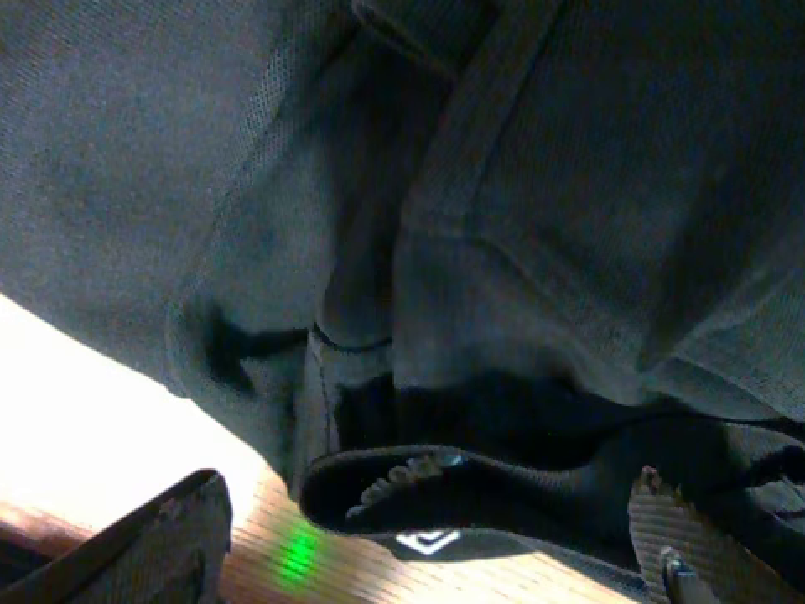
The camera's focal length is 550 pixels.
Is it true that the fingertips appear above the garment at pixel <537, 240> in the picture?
no

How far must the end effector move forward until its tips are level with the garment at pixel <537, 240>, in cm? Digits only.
3.3

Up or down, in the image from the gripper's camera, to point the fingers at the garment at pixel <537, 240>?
up

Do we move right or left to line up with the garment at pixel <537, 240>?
right

